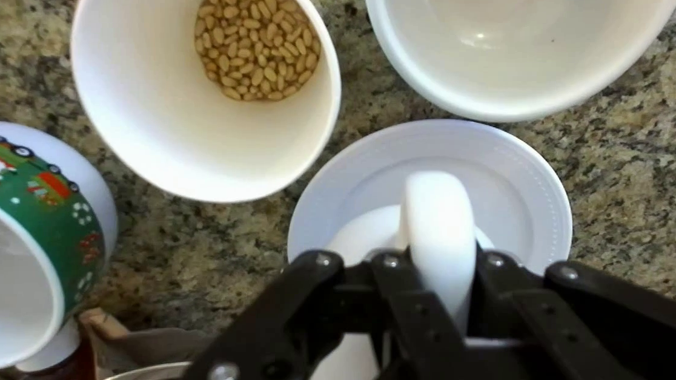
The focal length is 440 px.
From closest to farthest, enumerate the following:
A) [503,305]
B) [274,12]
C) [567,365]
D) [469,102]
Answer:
[567,365] < [503,305] < [469,102] < [274,12]

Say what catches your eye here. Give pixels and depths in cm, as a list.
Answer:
- green-banded mug (67,222): 22.2 cm
- white handle (440,210): 13.9 cm
- round plate (527,198): 27.7 cm
- white bowl (479,77): 21.5 cm

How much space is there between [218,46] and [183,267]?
15.9 cm

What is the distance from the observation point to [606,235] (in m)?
0.302

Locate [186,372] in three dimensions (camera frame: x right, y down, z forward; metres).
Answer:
(-0.029, 0.035, 0.085)

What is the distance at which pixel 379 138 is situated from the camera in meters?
0.259

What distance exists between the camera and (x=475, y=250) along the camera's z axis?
135mm

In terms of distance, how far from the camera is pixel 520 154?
0.860 ft

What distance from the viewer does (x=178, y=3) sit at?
0.201 metres

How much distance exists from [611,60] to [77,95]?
279 mm

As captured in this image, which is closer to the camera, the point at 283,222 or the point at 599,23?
the point at 599,23

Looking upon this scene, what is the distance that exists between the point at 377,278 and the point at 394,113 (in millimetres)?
163

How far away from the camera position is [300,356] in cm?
9.3

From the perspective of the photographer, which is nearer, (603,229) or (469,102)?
(469,102)

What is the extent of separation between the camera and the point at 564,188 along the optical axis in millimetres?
285

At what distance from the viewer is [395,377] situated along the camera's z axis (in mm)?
87

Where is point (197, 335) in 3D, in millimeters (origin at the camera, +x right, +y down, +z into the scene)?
(-104, 108, 334)

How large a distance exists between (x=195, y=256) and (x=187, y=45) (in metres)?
0.149
